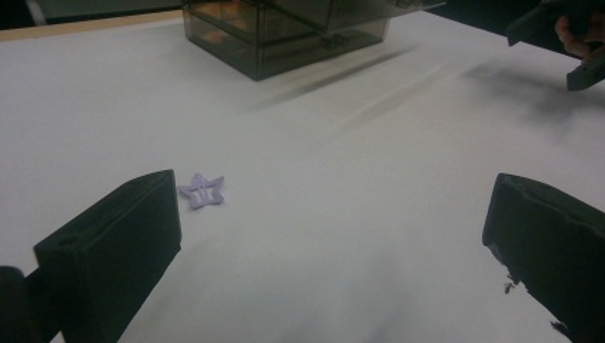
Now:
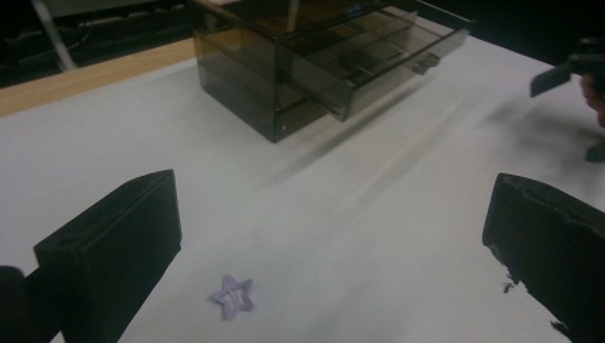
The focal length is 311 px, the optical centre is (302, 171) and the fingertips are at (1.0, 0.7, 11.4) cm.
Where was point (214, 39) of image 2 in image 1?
out of view
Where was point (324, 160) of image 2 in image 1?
[307, 97]
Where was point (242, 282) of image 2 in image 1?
[212, 180]
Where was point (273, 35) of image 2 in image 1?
out of view
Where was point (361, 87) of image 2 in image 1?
[341, 2]
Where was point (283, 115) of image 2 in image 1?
[266, 49]
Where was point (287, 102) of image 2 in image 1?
[269, 36]
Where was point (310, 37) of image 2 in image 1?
out of view
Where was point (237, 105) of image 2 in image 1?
[221, 47]
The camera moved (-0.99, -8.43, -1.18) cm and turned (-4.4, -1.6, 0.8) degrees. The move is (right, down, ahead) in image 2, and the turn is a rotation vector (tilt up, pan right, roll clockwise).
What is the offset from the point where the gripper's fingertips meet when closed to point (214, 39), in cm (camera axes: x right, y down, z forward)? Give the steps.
In image 1: out of view, so can't triangulate
Depth ≈ 30.2 cm
Right of the camera ≈ -8.6 cm
Down from the camera ≈ -13.0 cm
Offset = (right, down, depth) − fingertips = (-8.6, -13.0, 30.2) − (1.0, 0.7, 11.4) = (-9.6, -13.7, 18.8) cm
Between the fingers? no
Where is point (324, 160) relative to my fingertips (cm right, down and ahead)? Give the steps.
In image 1: (307, 97)
Lens distortion: small
With the camera's turn undone = (307, 97) rotated by (4.4, 1.6, -0.8) degrees = (315, 71)
Shift in y = 71 − 160 = -89 px
Pixels from centre = 71 − 171 = -100 px
Depth = (focal length × move down − pixels from centre × move ahead) / shift = (311 × (-8.43) − (-100) × (-1.18)) / (-89) = (-2621.73 − 118) / (-89) = -2739.73 / (-89) = 30.8 cm
Right of the camera = (x − centre x) × depth / focal length = (324 − 302) × 30.8 / 311 = 2.2 cm
Down from the camera = (y − centre y) × depth / focal length = (160 − 171) × 30.8 / 311 = -1.1 cm
Offset = (right, down, depth) − fingertips = (2.2, -1.1, 30.8) − (1.0, 0.7, 11.4) = (1.2, -1.8, 19.4) cm
Between the fingers? no
